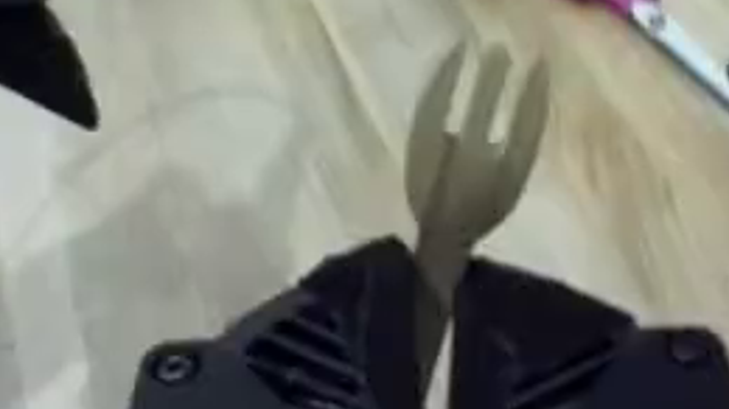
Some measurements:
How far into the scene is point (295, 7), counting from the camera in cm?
Approx. 75.4 centimetres.
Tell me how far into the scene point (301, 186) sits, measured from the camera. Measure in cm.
Approx. 66.7 centimetres.
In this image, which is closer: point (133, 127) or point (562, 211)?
Point (562, 211).
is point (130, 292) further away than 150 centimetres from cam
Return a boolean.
False
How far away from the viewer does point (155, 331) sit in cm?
Approx. 64.8 centimetres.
